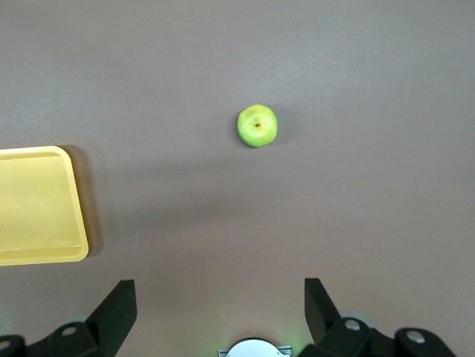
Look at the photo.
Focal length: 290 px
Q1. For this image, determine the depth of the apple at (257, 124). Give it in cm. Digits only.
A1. 53.0

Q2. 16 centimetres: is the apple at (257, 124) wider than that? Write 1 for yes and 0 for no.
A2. 0

